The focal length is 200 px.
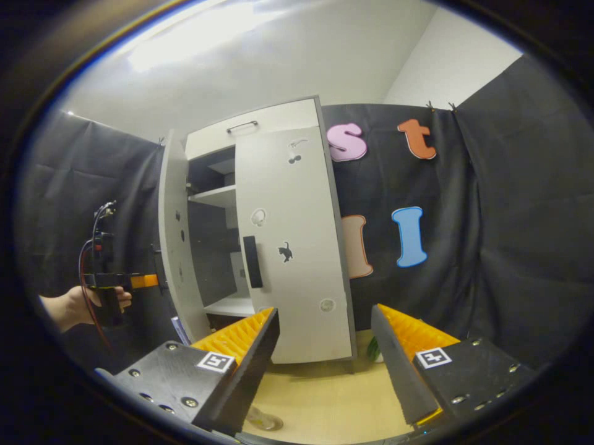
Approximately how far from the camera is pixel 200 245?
664 mm

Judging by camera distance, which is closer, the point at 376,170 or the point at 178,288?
the point at 178,288

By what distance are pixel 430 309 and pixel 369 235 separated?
57.9 centimetres

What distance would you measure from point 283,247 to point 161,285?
821 millimetres

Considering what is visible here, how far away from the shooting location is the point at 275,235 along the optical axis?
0.476 meters

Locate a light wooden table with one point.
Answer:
(327,395)

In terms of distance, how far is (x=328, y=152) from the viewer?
1.626 ft

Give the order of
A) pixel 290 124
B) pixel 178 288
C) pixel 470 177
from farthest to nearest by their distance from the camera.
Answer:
pixel 470 177 > pixel 290 124 > pixel 178 288

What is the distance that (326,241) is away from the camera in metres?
0.462

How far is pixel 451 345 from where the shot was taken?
55mm

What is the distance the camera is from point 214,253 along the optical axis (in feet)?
2.425

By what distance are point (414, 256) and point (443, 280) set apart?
0.784 ft

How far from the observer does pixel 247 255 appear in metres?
0.451

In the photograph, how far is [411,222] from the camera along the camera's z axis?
0.804 metres

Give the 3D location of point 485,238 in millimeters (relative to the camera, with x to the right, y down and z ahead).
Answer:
(933, 87, 652)

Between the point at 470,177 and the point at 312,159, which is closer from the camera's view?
the point at 312,159

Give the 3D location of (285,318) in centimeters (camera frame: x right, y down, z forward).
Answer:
(-3.6, 27.7, 45.2)

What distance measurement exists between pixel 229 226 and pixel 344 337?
0.693m
